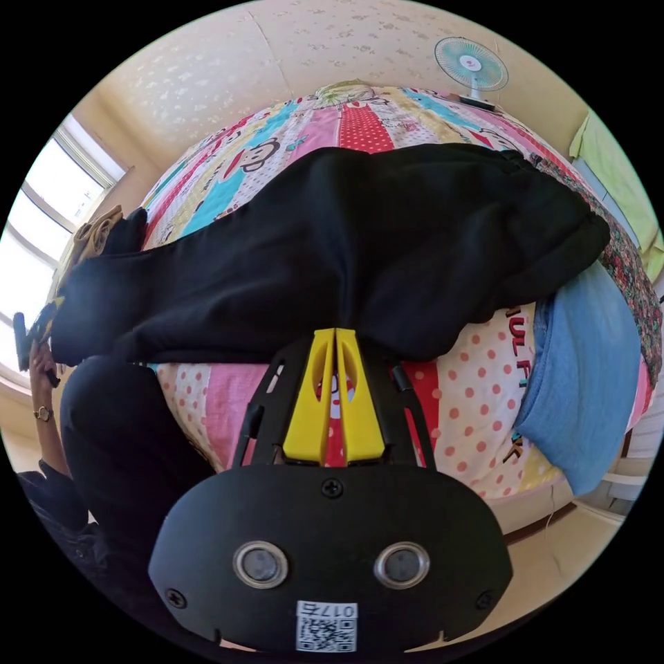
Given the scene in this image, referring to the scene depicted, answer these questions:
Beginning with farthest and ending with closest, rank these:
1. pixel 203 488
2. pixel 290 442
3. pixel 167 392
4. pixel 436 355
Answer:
pixel 167 392
pixel 436 355
pixel 290 442
pixel 203 488

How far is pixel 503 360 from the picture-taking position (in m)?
0.119

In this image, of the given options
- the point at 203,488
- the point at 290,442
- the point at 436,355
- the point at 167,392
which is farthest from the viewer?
the point at 167,392

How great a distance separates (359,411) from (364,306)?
0.316 feet

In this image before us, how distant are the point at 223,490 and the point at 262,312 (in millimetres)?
138

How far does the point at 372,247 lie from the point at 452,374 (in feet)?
0.391

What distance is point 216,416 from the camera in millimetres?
152

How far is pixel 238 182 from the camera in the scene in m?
0.302

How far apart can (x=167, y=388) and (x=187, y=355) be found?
0.186 feet

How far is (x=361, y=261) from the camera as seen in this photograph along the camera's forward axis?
15.1 cm

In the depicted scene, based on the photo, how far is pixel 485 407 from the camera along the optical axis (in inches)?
4.44

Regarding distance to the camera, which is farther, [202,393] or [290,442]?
[202,393]

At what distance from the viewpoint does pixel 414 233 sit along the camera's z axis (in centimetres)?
15.0

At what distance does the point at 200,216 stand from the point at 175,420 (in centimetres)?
36.4

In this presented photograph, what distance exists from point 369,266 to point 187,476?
272 millimetres

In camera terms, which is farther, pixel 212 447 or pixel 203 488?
pixel 212 447

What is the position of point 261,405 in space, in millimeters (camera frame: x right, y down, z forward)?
(-28, 27, 74)

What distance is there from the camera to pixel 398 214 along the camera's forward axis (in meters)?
0.152

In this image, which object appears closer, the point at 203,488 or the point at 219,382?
the point at 203,488

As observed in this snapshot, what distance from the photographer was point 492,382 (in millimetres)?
117

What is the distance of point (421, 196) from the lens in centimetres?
14.9

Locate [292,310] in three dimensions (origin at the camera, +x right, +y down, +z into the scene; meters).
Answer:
(-0.031, -0.023, 0.158)

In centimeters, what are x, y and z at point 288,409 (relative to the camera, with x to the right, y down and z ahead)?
(-1.7, 2.8, 7.3)
